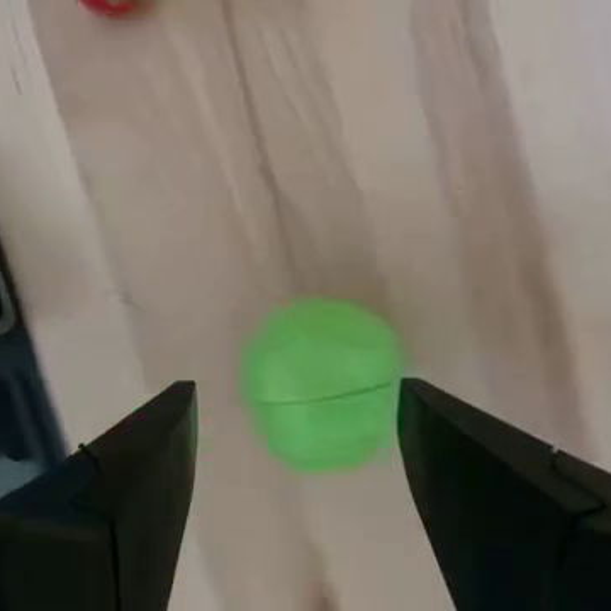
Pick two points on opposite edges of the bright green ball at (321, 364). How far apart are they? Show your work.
Physical span: about 4.7 cm
Endpoints: (315, 471), (326, 300)
Apparent span = sqrt((326 - 315)^2 + (471 - 300)^2) = 171 px
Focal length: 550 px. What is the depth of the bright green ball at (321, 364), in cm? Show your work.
Depth = focal length * physical span / apparent span = 550 * 4.7 / 171 = 15.1 cm
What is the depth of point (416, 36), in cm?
15.7
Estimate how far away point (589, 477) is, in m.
0.065
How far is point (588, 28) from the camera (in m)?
0.144
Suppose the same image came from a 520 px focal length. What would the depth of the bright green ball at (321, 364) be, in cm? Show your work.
Depth = focal length * physical span / apparent span = 520 * 4.7 / 171 = 14.3 cm
